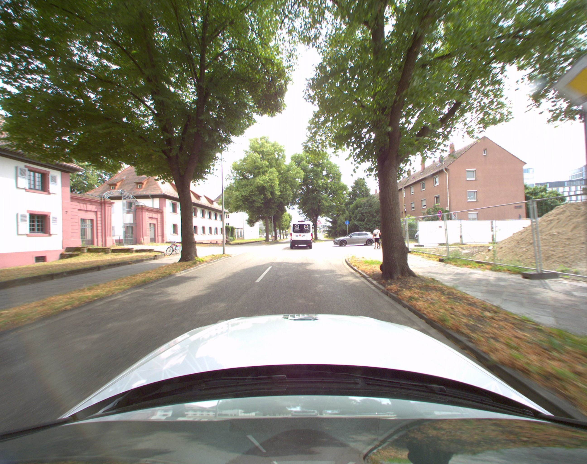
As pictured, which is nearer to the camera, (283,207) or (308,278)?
(308,278)

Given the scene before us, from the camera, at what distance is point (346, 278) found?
7242 millimetres

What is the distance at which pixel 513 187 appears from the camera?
91.7 ft

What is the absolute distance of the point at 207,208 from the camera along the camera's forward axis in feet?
137

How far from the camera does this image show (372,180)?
7.49m

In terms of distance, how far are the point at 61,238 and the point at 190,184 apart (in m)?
13.8

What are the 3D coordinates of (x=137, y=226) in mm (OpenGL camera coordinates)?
(-18113, 502, -24892)

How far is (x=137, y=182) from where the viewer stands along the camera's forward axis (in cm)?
2909

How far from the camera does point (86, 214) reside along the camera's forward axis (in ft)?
62.1

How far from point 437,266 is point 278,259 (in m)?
7.54

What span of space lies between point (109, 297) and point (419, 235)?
1903 centimetres

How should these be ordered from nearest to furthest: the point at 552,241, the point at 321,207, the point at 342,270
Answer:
the point at 342,270
the point at 552,241
the point at 321,207

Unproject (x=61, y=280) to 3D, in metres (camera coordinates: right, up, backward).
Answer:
(-8.36, -1.74, -7.78)

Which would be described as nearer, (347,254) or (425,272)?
(425,272)

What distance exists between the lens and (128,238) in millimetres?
29055

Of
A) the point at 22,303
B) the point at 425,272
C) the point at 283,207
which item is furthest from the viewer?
the point at 283,207

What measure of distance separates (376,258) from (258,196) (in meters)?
22.4

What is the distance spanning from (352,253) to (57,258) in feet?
69.7

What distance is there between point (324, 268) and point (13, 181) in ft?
66.3

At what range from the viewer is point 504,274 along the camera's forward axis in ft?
20.5

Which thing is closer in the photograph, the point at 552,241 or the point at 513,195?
the point at 552,241

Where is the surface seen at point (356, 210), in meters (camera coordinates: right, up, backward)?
(9.40, 3.13, -35.01)

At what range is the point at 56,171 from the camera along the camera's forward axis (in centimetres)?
1634
